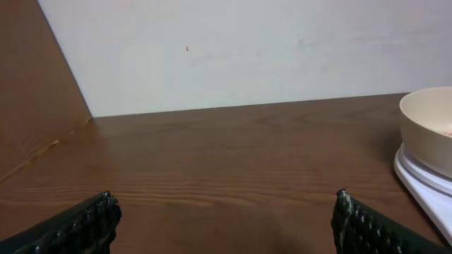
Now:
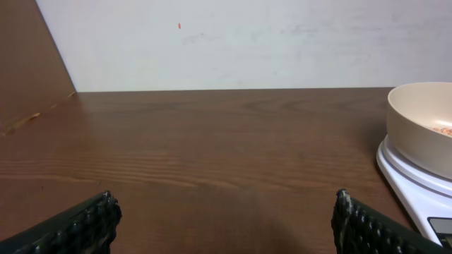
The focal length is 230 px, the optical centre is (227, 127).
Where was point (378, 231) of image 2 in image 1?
on the gripper
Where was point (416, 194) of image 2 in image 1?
[439, 202]
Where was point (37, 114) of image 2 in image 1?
[57, 141]
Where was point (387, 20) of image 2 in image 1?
[390, 28]
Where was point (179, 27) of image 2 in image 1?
[187, 49]
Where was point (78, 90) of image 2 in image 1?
[93, 115]
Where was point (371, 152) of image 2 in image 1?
[388, 161]
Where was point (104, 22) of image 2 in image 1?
[117, 50]
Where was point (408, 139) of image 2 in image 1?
[425, 146]
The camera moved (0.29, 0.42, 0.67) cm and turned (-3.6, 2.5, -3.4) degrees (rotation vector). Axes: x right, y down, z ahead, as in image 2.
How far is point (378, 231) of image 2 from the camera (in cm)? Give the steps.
Same point in image 1: it moves with the camera, so can't triangulate
Depth ~ 7.1 cm
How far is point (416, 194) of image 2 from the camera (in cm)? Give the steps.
Same point in image 1: (439, 202)
Lens distortion: small
Without the rotation = (439, 202) rotated by (3.6, -2.5, 3.4) degrees = (413, 195)
Shift in x = 413 - 416 = -3 px, too small to triangulate
Depth ~ 26.3 cm
